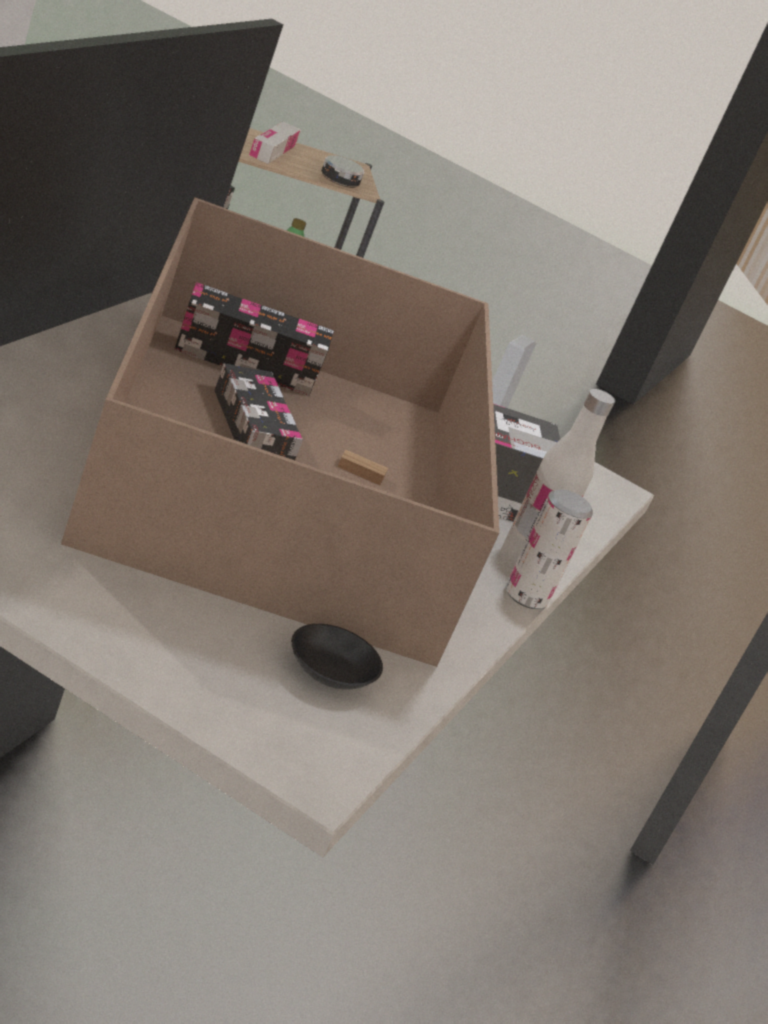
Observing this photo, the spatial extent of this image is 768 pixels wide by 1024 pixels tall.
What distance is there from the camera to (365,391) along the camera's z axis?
2154 millimetres

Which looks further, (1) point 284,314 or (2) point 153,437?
(1) point 284,314

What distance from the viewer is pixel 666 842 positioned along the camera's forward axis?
3.061 meters

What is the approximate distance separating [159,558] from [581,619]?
2.293 metres

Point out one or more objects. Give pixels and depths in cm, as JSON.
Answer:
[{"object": "bowl", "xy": [336, 656], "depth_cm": 160.8}]

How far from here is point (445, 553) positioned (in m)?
1.598

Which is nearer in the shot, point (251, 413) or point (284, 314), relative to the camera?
point (251, 413)

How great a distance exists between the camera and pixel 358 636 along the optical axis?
1617mm

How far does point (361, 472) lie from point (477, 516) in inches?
11.37

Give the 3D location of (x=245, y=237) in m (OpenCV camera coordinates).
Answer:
(-0.177, -0.350, 2.071)

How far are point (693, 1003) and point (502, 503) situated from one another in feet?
4.114

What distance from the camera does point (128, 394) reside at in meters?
1.905

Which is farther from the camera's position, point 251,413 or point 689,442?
point 689,442

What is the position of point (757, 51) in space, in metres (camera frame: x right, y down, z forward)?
(1.045, -1.289, 4.540)

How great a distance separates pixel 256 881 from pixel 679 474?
7.888 feet

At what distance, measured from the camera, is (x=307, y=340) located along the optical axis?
2.016 meters

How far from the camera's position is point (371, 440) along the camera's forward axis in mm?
2039

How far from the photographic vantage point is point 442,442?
2.063m
